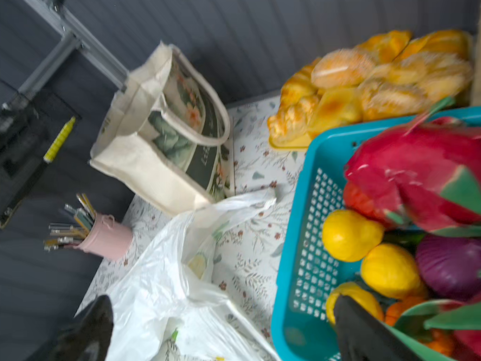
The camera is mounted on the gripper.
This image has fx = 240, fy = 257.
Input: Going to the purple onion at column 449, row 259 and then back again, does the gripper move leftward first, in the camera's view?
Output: no
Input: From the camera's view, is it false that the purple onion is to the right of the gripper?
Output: no
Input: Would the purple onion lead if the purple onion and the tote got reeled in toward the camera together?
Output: yes
